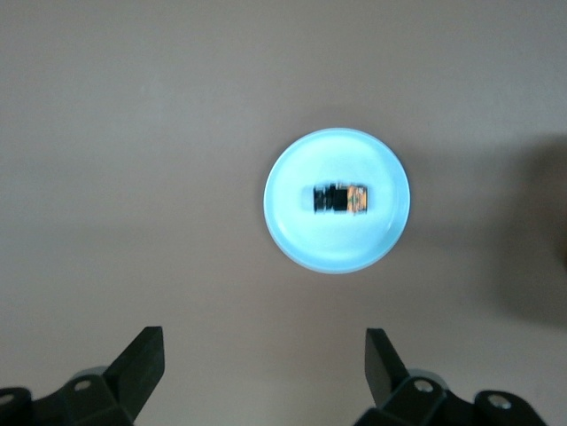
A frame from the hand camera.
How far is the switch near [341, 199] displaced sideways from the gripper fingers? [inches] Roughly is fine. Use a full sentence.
Laterally, the switch near [341, 199] lies away from the gripper tips by 3 inches to the right.
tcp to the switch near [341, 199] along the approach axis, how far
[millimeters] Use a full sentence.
The approach depth from the fingertips to the switch near [341, 199] is about 270 millimeters.
